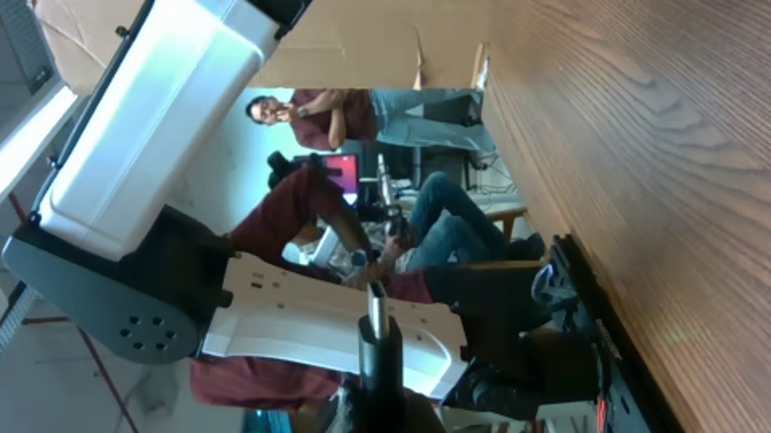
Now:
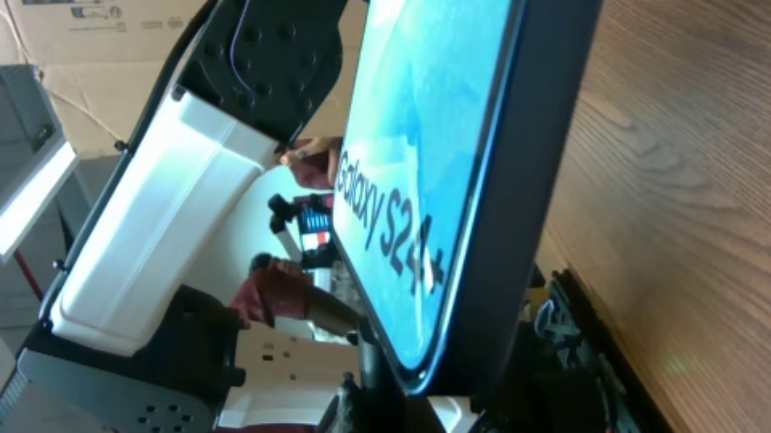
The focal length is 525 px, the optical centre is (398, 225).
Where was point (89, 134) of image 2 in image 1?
[84, 69]
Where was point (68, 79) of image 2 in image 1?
[62, 8]
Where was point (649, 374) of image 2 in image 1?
[647, 342]
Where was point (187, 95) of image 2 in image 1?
moved
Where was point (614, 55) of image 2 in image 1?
[639, 6]
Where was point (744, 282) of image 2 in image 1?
[759, 247]
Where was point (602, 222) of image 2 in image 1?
[611, 186]
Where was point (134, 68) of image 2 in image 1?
[132, 1]
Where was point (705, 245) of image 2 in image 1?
[720, 208]
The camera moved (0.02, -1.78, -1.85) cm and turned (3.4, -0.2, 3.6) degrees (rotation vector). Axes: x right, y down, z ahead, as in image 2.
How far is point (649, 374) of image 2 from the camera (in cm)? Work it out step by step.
Match in image 1: (647, 342)
Lens distortion: small
Without the rotation = (647, 342) rotated by (-3.4, 0.2, -3.6) degrees = (661, 359)
Shift in y = 359 - 374 = -15 px
Pixels from centre = 359 - 225 = 134 px
Depth = (focal length · move down - pixels from centre · move ahead) / shift = (525 · (-1.78) - 134 · (-1.85)) / (-15) = (-934.5 - (-247.9)) / (-15) = -686.6 / (-15) = 45.8 cm
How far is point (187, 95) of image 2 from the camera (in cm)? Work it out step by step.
Match in image 1: it moved, so can't triangulate
Depth ≈ 22.4 cm
